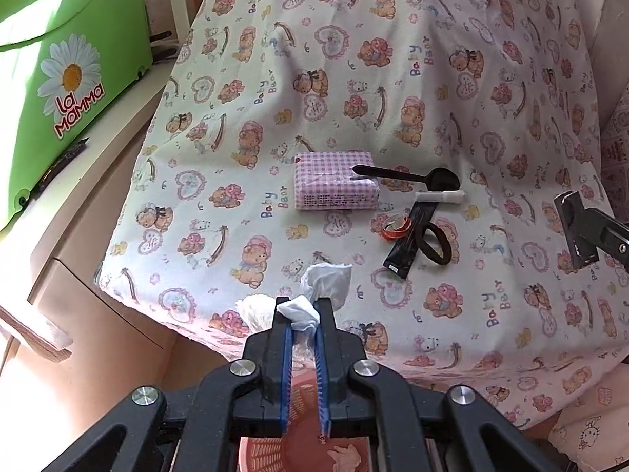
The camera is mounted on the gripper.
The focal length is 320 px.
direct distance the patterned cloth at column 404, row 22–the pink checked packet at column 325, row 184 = 7 in.
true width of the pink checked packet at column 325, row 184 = 3 in.
